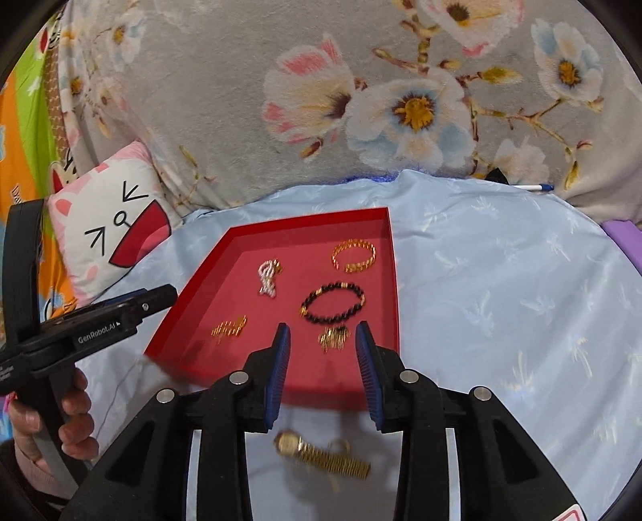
(1) Please tell me the depth of the surface at (349, 303) as seen from the camera. Report lengths in mm.
Solution: The scene depth at the surface at (349, 303) is 264 millimetres.
(2) Using depth, how far is the surface at (349, 303) from the surface at (177, 351) in mm?
Solution: The direct distance between the surface at (349, 303) and the surface at (177, 351) works out to 209 millimetres.
(3) is the surface at (361, 82) behind the surface at (230, 224) depth-wise
Write 1 for yes and 0 for no.
Solution: 0
